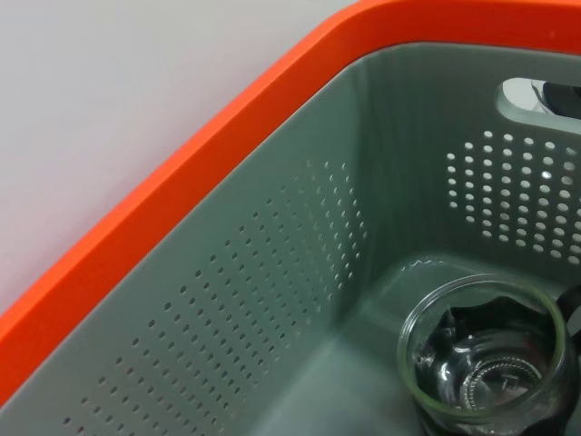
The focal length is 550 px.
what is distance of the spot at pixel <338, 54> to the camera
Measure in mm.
266 millimeters
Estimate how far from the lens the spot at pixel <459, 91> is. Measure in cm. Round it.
28 centimeters
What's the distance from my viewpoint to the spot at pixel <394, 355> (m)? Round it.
0.35 meters
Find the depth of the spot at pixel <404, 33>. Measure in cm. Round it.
27 centimeters
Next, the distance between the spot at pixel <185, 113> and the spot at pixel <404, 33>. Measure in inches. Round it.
4 inches
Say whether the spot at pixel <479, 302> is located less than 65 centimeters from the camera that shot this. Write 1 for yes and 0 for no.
1
